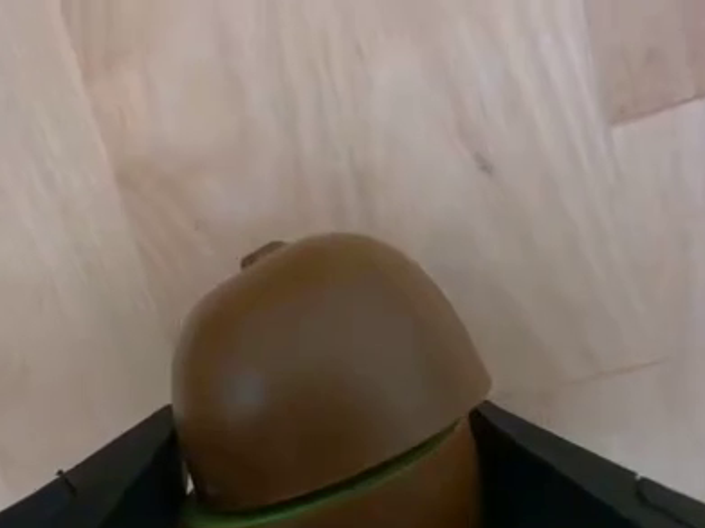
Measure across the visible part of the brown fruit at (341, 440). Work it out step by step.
Real size ≈ 4.5 cm
Opposite edges: (179, 440), (475, 440)
Apparent size = 475 − 179 = 296 px
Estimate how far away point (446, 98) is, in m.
0.110
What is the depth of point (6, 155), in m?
0.120
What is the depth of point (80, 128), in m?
0.118
